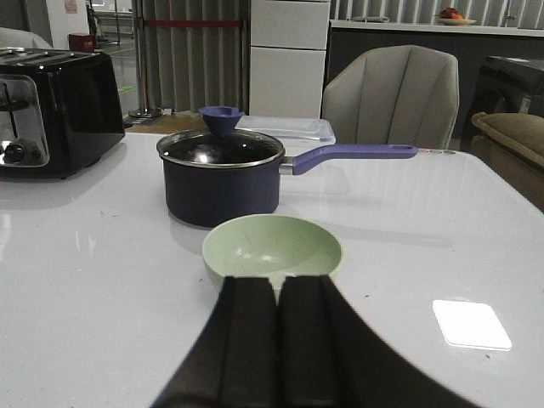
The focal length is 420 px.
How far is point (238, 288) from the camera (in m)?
0.108
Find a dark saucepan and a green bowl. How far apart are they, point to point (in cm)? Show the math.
Dark saucepan: at (223, 178), depth ≈ 51.5 cm
Green bowl: at (274, 248), depth ≈ 46.5 cm
Offset in the image plane ≈ 10.1 cm
Depth offset = 51.5 - 46.5 = 5.0 cm
Distance = sqrt(offset in the image plane^2 + depth offset^2) = sqrt(10.1^2 + 5.0^2) = 11.3 cm
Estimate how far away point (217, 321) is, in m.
0.094
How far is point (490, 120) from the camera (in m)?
1.688
